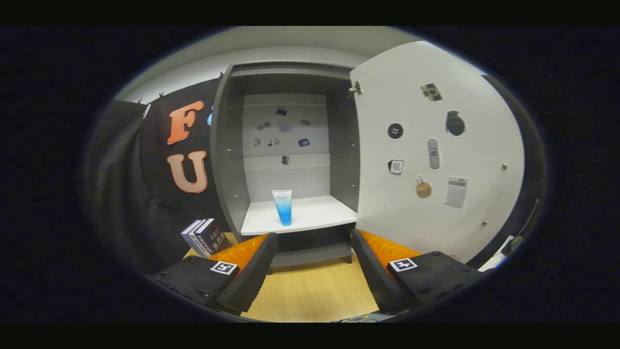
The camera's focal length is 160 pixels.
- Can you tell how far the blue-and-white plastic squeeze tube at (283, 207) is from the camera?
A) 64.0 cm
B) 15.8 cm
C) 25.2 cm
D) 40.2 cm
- D
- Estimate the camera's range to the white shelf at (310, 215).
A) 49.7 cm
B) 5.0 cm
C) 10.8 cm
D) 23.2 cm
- A
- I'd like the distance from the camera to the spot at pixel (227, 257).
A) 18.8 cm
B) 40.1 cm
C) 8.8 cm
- C
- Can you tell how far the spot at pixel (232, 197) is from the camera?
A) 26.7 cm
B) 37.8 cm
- B
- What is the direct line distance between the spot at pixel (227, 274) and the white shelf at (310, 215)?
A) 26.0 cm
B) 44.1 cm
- B
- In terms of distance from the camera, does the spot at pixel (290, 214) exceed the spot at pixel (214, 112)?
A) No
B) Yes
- B
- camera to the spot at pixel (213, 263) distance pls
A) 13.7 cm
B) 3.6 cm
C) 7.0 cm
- C
